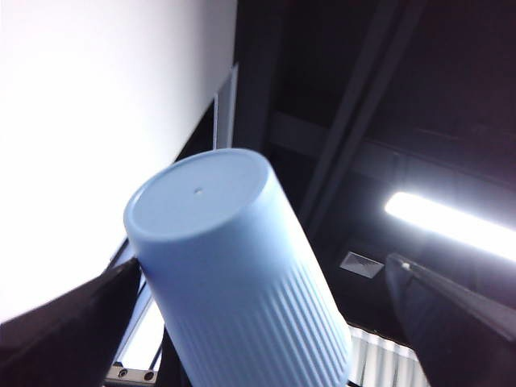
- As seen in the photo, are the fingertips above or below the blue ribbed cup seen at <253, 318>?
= Above.
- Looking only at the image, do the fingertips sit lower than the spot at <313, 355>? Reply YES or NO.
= NO.
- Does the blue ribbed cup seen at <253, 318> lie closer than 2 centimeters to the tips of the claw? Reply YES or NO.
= NO.
